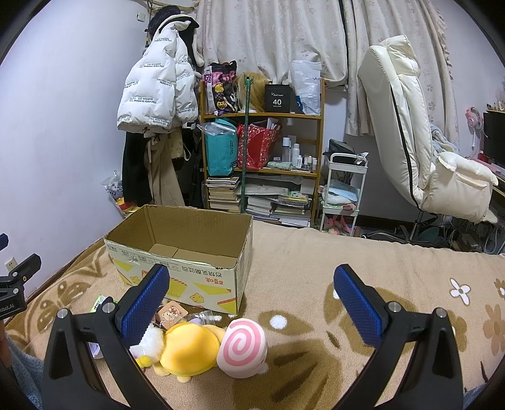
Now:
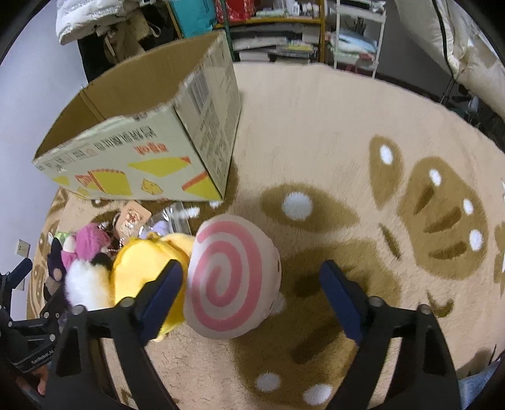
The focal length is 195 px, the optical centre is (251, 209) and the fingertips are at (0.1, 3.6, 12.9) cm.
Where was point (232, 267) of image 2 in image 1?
[247, 339]
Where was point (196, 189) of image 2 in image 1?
[225, 305]
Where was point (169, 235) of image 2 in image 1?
[207, 325]
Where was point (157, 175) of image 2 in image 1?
[207, 293]
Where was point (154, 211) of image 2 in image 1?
[190, 311]
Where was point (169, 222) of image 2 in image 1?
[202, 320]
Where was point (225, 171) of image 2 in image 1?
[240, 299]
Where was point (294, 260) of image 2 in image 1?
[274, 348]
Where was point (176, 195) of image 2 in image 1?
[210, 306]
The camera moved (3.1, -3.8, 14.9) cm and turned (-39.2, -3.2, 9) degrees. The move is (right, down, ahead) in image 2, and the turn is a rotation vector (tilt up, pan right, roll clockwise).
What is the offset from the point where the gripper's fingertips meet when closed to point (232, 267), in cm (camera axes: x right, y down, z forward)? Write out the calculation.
In image 1: (247, 339)
Lens distortion: too large to triangulate
Estimated depth ≈ 10.8 cm
Right of the camera = (x - centre x) * depth / focal length = (232 - 251) * 10.8 / 195 = -1.1 cm
Down from the camera = (y - centre y) * depth / focal length = (267 - 209) * 10.8 / 195 = 3.2 cm
Offset = (right, down, depth) - fingertips = (-1.1, 3.2, 10.8) - (0.1, 3.6, 12.9) = (-1.2, -0.4, -2.1) cm
Would closing now pinch that exact spot? yes
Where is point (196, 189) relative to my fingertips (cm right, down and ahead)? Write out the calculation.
In image 1: (225, 305)
Lens distortion: small
Without the rotation = (225, 305) rotated by (39.2, 3.2, -9) degrees = (242, 166)
Parallax in x = 242 - 196 = 46 px
Pixels from centre = 242 - 251 = -9 px
Depth = (focal length * move right - pixels from centre * move ahead) / parallax = (195 * 3.1 - (-9) * 14.9) / 46 = (604.5 - (-134.1)) / 46 = 738.6 / 46 = 16.1 cm
Right of the camera = (x - centre x) * depth / focal length = (196 - 251) * 16.1 / 195 = -4.5 cm
Down from the camera = (y - centre y) * depth / focal length = (189 - 209) * 16.1 / 195 = -1.7 cm
Offset = (right, down, depth) - fingertips = (-4.5, -1.7, 16.1) - (0.1, 3.6, 12.9) = (-4.6, -5.3, 3.2) cm
Would closing now pinch that exact spot? no
